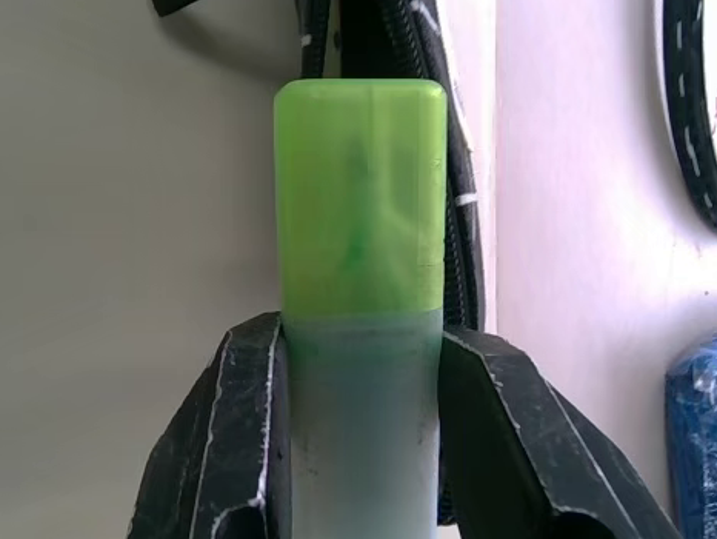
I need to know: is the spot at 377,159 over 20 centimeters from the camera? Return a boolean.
False
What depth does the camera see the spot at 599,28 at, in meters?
0.334 meters.
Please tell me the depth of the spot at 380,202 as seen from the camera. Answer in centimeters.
8.4 centimeters.
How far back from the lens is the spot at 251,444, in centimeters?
6.3 centimeters.
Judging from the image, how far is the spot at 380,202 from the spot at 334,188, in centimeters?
0.7 centimeters.
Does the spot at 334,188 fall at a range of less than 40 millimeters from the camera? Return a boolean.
False
